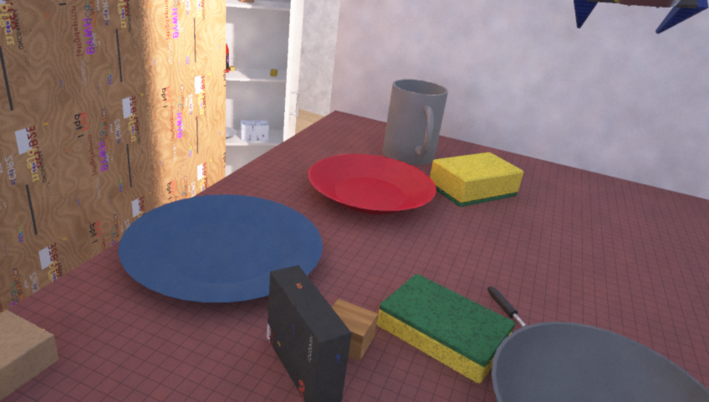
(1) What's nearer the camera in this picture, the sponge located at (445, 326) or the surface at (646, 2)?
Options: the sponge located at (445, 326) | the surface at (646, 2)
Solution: the sponge located at (445, 326)
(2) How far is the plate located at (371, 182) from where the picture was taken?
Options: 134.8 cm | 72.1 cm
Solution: 72.1 cm
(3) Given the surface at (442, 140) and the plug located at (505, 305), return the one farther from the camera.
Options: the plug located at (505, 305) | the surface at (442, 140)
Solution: the surface at (442, 140)
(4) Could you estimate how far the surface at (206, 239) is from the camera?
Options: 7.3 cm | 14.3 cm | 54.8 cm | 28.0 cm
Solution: 54.8 cm
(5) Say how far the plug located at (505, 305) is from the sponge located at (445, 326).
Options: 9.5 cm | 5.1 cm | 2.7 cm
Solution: 9.5 cm
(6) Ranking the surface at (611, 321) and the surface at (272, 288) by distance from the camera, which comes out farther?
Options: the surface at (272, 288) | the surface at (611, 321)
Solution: the surface at (611, 321)
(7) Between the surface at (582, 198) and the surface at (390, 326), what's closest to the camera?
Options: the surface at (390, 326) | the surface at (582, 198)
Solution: the surface at (390, 326)
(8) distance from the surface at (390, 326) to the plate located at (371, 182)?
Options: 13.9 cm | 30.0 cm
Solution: 30.0 cm
